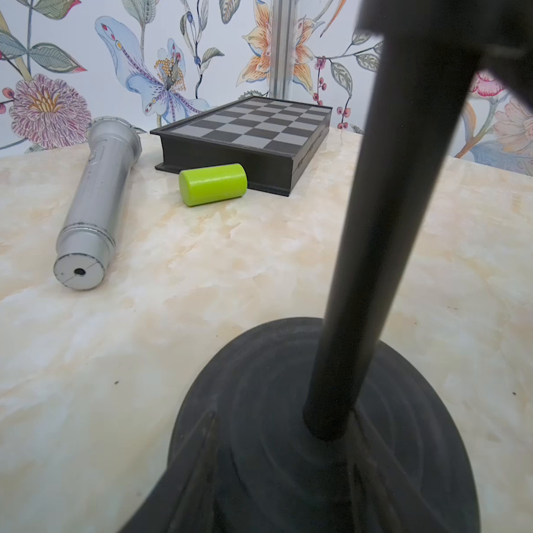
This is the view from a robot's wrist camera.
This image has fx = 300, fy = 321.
Sideways, where's the green cylinder compared to the fingertips in centimetres? Return JSON. Use signs: + is left.
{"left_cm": 6}
Robot, is the black pole seen at <426, 71> under 3.9 centimetres from your finger tips? Return JSON.
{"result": false}
How far to go forward till I'm level with the chessboard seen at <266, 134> in centimetres? Return JSON.
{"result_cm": 32}
what in-plane offset gets the end effector aligned with the chessboard in the wrist cam view
(Unit: centimetres) Return JSON. Positive means left and down.
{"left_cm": 2, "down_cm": -5}
Along the approach vector, what's the offset from the TCP to the green cylinder in centimetres? Return JSON.
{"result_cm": 21}
